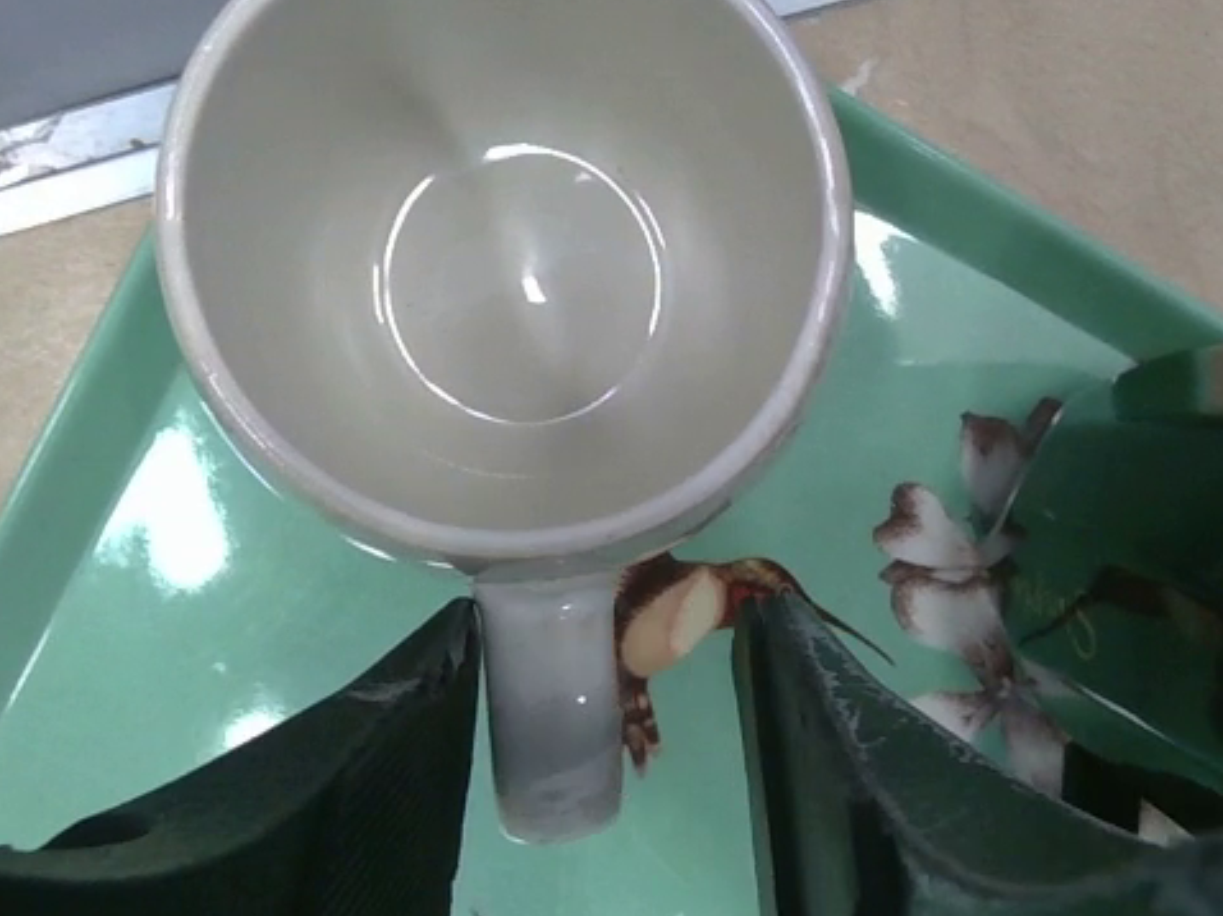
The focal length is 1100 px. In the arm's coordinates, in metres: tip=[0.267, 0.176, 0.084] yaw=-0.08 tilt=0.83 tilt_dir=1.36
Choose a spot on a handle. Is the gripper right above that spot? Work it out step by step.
Handle: at (548, 617)
Spot straight below the gripper: (600, 558)
Offset right in the picture ~ -0.011 m
Offset up in the picture ~ 0.003 m
Picture right, in the arm's axes = (cos(yaw), sin(yaw)) = (cos(-0.08), sin(-0.08)) = (0.997, -0.080)
Picture up, in the arm's axes = (-sin(yaw), cos(yaw)) = (0.080, 0.997)
Move = offset right * picture right + offset up * picture up = -0.011 * (0.997, -0.080) + 0.003 * (0.080, 0.997) = (-0.011, 0.004) m
Goal = tip + move = (0.267, 0.176) + (-0.011, 0.004) = (0.256, 0.180) m
Distance to move = sqrt((-0.011)**2 + 0.004**2) = 0.012 m
Lined up (within 0.02 m)? 0.012 < 0.02, so yes
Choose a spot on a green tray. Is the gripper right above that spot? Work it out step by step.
Green tray: at (118, 656)
Spot straight below the gripper: (600, 558)
Offset right in the picture ~ -0.090 m
Offset up in the picture ~ -0.017 m
Picture right, in the arm's axes = (cos(yaw), sin(yaw)) = (cos(-0.08), sin(-0.08)) = (0.997, -0.080)
Picture up, in the arm's axes = (-sin(yaw), cos(yaw)) = (0.080, 0.997)
Move = offset right * picture right + offset up * picture up = -0.090 * (0.997, -0.080) + (-0.017) * (0.080, 0.997) = (-0.091, -0.010) m
Goal = tip + move = (0.267, 0.176) + (-0.091, -0.010) = (0.176, 0.166) m
Distance to move = sqrt((-0.091)**2 + (-0.010)**2) = 0.092 m
Lined up (within 0.02 m)? 0.092 >= 0.02, so no
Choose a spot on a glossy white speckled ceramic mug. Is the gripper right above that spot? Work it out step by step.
Glossy white speckled ceramic mug: at (502, 231)
Spot straight below the gripper: (600, 558)
Offset right in the picture ~ -0.017 m
Offset up in the picture ~ 0.052 m
Picture right, in the arm's axes = (cos(yaw), sin(yaw)) = (cos(-0.08), sin(-0.08)) = (0.997, -0.080)
Picture up, in the arm's axes = (-sin(yaw), cos(yaw)) = (0.080, 0.997)
Move = offset right * picture right + offset up * picture up = -0.017 * (0.997, -0.080) + 0.052 * (0.080, 0.997) = (-0.013, 0.053) m
Goal = tip + move = (0.267, 0.176) + (-0.013, 0.053) = (0.254, 0.229) m
Distance to move = sqrt((-0.013)**2 + 0.053**2) = 0.055 m
Lined up (within 0.02 m)? 0.055 >= 0.02, so no
